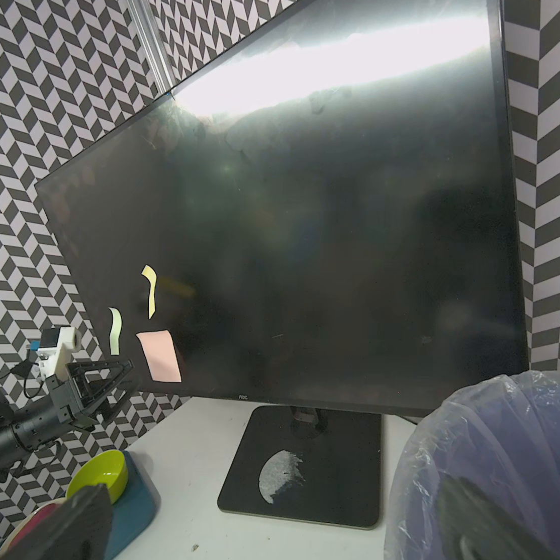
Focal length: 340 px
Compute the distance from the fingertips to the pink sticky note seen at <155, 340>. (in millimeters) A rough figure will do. Approximately 421 millimeters
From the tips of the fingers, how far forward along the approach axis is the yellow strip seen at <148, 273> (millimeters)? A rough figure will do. Approximately 355 millimeters
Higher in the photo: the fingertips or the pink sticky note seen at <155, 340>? The pink sticky note seen at <155, 340>
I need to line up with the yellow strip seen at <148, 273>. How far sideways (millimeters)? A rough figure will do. Left 135 millimeters
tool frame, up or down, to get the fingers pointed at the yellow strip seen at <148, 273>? Down
